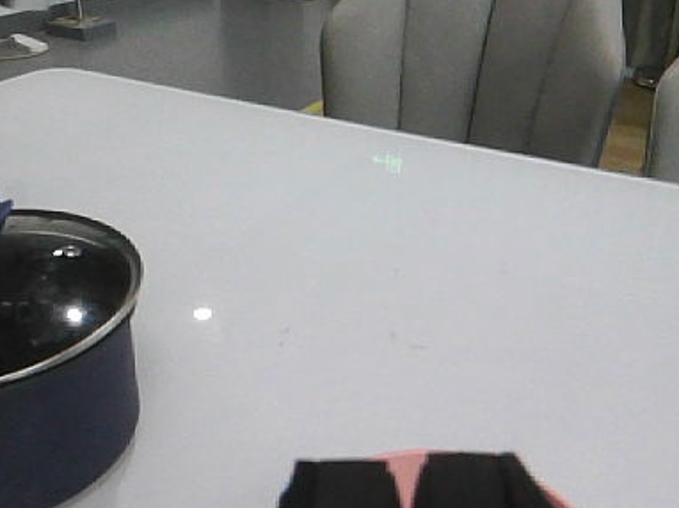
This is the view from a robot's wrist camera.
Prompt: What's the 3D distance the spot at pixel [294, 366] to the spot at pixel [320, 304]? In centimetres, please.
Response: It's about 8.0 centimetres.

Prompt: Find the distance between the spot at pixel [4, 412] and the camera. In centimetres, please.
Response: 39.5 centimetres, roughly.

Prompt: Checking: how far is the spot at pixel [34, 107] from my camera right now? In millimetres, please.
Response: Somewhere near 998 millimetres.

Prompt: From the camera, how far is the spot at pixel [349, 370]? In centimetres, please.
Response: Depth: 54.9 centimetres.

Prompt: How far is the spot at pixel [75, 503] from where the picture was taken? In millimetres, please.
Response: Close to 443 millimetres.

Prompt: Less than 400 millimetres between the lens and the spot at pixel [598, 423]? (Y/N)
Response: N

